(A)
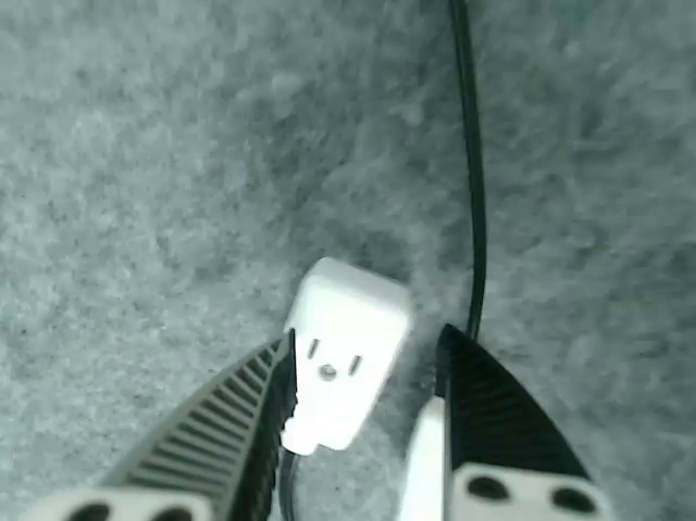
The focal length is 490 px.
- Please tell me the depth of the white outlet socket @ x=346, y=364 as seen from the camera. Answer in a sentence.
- The depth of the white outlet socket @ x=346, y=364 is 5.1 inches.
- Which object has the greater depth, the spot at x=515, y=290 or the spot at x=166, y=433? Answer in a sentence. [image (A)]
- Looking at the spot at x=515, y=290 and the spot at x=166, y=433, the one further back is the spot at x=515, y=290.
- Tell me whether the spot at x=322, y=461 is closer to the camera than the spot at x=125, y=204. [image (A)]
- No.
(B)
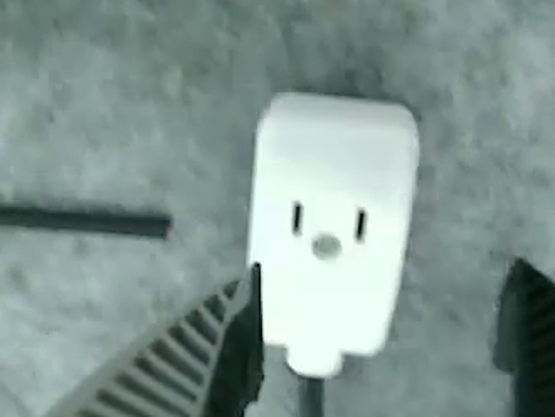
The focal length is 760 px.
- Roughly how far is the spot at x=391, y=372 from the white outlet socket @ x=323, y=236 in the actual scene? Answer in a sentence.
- Taking depth into account, the spot at x=391, y=372 and the white outlet socket @ x=323, y=236 are 2.1 inches apart.
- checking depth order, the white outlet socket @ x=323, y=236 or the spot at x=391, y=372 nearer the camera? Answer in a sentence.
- In the depth comparison of the white outlet socket @ x=323, y=236 and the spot at x=391, y=372, the closer one is the white outlet socket @ x=323, y=236.
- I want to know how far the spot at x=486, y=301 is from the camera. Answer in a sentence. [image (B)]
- The distance from the camera to the spot at x=486, y=301 is 6.2 inches.
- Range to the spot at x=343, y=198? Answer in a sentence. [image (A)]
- The camera sees the spot at x=343, y=198 at a depth of 5.2 inches.
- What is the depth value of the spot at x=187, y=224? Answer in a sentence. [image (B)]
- The distance from the camera to the spot at x=187, y=224 is 6.1 inches.
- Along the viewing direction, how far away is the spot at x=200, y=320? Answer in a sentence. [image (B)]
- The camera is separated from the spot at x=200, y=320 by 4.4 inches.
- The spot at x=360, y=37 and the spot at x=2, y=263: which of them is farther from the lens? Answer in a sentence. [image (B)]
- Checking the spot at x=360, y=37 against the spot at x=2, y=263, the farther from the camera turns out to be the spot at x=2, y=263.
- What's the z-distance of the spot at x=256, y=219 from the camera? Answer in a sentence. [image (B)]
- Looking through the camera, the spot at x=256, y=219 is about 5.2 inches away.
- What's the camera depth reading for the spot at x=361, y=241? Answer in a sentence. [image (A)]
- Judging by eye, the spot at x=361, y=241 is 5.4 inches from the camera.
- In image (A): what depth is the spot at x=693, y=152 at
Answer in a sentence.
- The scene depth at the spot at x=693, y=152 is 4.8 inches.
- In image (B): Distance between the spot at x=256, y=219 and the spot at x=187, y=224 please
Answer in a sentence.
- The estimated distance from the spot at x=187, y=224 to the spot at x=256, y=219 is 1.1 inches.
